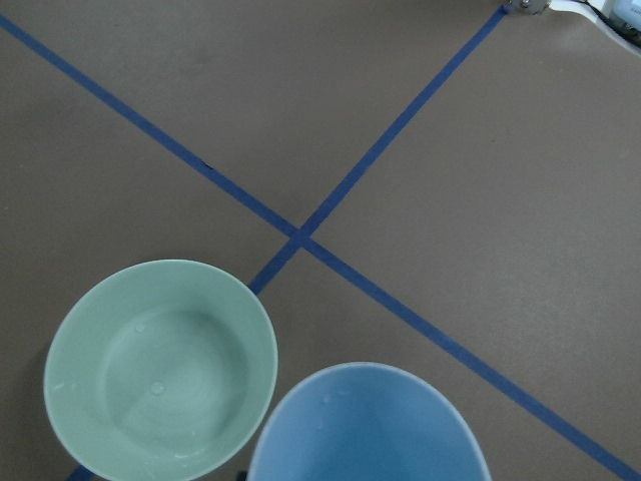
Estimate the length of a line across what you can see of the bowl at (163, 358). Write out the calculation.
True size ≈ 12.1 cm
Edges: (45, 370), (276, 370)
Size in the image = 276 − 45 = 231 px
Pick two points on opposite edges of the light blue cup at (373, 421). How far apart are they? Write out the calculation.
True size ≈ 7.0 cm
Edges: (268, 421), (464, 421)
Size in the image = 464 − 268 = 196 px
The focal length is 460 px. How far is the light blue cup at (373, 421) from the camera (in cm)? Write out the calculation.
Depth = focal length × true size / size in the image = 460 × 7.0 / 196 = 16.4 cm
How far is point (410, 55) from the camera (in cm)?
44.5
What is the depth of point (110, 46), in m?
0.42
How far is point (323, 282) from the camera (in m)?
0.33
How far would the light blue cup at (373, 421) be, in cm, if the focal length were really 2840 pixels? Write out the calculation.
Depth = focal length × true size / size in the image = 2840 × 7.0 / 196 = 101.4 cm
